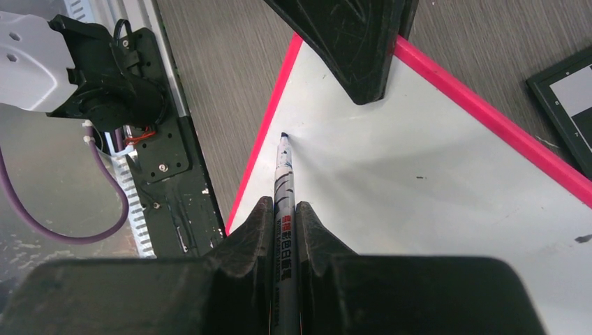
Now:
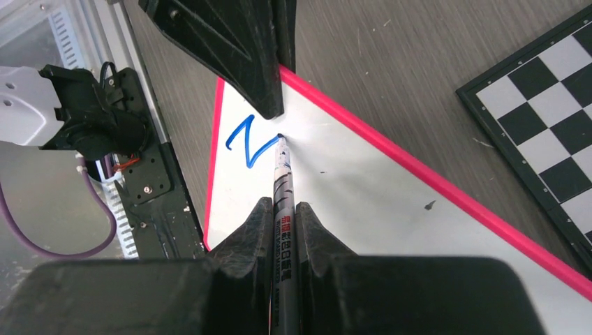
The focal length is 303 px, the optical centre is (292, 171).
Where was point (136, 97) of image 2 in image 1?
[153, 62]
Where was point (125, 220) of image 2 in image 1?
[136, 199]
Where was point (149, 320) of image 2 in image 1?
on the gripper
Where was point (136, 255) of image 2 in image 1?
[147, 237]
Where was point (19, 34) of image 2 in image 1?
out of view
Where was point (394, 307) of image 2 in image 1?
on the gripper
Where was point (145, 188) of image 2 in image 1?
[160, 166]
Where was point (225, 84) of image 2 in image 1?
[298, 53]
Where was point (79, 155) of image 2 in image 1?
[87, 124]
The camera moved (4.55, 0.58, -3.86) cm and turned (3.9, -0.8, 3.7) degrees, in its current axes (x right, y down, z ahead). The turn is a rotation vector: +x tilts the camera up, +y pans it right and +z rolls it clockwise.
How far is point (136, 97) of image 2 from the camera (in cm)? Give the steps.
Match in image 1: (153, 62)
Lens distortion: small
Without the rotation = (153, 62) rotated by (-3.9, 0.8, -3.7) degrees = (155, 94)
Disparity in x = 155 - 136 = 19 px
Pixels from centre = 155 - 292 = -137 px
Depth = (focal length * move right - pixels from centre * move ahead) / disparity = (303 * 4.55 - (-137) * (-3.86)) / 19 = (1378.65 - 528.82) / 19 = 849.83 / 19 = 44.7 cm
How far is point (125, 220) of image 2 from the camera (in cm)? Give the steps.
Match in image 1: (136, 199)
Lens distortion: small
Without the rotation = (136, 199) rotated by (-3.9, 0.8, -3.7) degrees = (143, 230)
Disparity in x = 143 - 125 = 18 px
Pixels from centre = 143 - 292 = -149 px
Depth = (focal length * move right - pixels from centre * move ahead) / disparity = (303 * 4.55 - (-149) * (-3.86)) / 18 = (1378.65 - 575.14) / 18 = 803.51 / 18 = 44.6 cm
